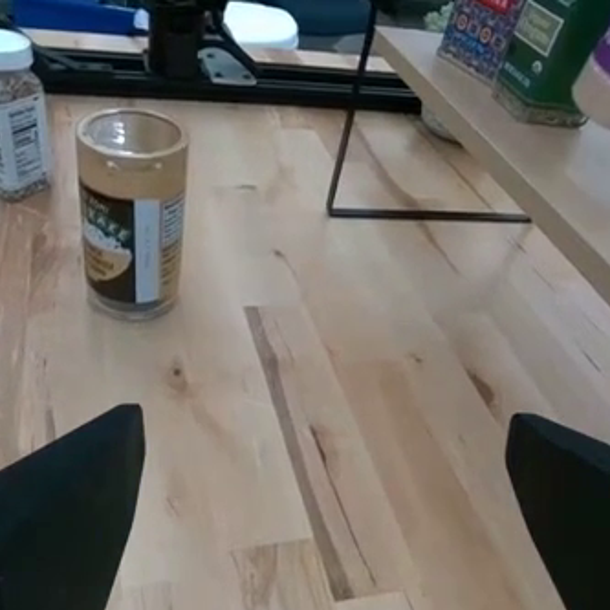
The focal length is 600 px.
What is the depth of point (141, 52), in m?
0.67
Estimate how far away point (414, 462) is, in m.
0.32
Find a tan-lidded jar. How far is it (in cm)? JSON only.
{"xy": [130, 140], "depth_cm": 32.8}
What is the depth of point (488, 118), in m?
0.31
